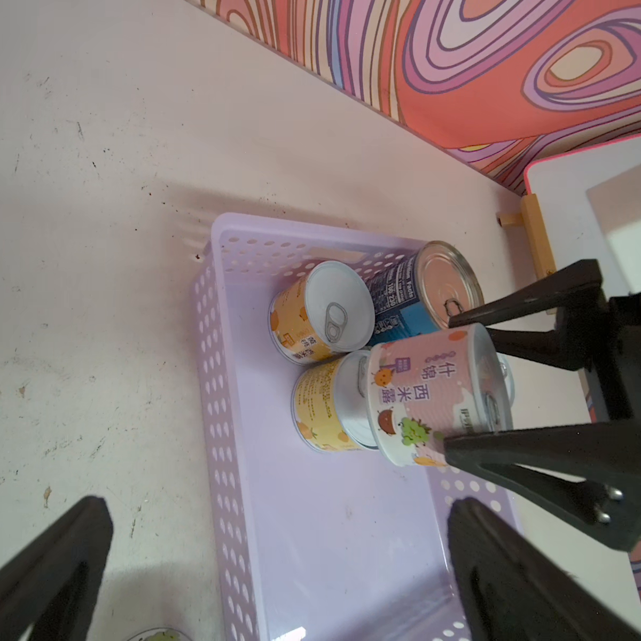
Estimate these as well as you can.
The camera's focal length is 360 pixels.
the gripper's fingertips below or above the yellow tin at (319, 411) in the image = Below
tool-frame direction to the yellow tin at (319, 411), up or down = Down
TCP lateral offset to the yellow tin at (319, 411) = Right: 3 cm
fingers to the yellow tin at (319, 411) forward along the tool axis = 16 cm
